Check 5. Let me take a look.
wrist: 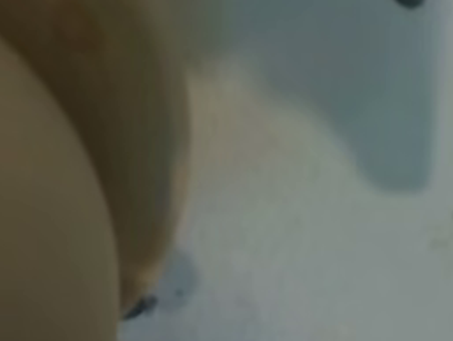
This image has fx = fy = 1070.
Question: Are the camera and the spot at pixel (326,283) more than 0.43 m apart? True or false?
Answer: False

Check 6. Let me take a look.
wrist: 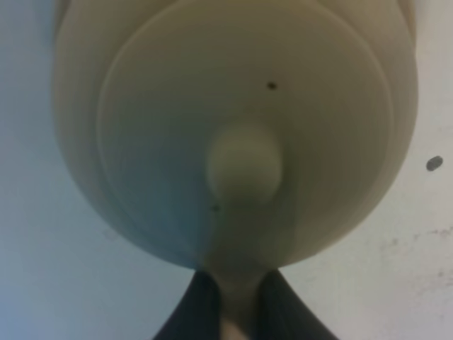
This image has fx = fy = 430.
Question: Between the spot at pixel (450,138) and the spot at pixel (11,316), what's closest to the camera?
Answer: The spot at pixel (450,138)

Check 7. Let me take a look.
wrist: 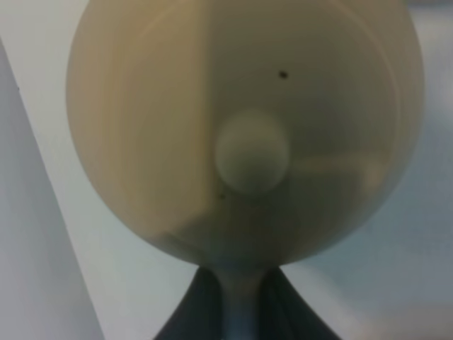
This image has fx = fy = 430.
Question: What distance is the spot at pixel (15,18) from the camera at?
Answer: 0.276 m

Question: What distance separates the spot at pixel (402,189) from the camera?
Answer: 0.169 m

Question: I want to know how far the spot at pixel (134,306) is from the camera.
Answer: 0.323 m

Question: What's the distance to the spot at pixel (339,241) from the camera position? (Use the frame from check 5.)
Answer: 0.172 m

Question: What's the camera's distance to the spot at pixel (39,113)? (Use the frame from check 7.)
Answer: 0.303 m

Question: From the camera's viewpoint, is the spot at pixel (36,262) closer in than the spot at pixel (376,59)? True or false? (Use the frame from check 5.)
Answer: True

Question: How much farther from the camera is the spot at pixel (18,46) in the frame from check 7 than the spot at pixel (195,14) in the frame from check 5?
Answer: 0.131 m

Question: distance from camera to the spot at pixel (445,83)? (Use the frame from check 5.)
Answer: 0.153 m

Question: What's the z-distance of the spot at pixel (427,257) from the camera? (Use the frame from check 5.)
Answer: 0.169 m

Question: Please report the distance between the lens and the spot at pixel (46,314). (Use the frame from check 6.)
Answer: 0.211 m

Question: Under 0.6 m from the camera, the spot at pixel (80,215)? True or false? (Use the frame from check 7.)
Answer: True

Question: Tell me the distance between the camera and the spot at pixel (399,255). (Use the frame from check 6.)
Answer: 0.189 m

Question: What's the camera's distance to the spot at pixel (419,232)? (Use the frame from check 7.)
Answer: 0.172 m

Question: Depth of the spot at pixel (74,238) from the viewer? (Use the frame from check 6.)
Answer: 0.188 m

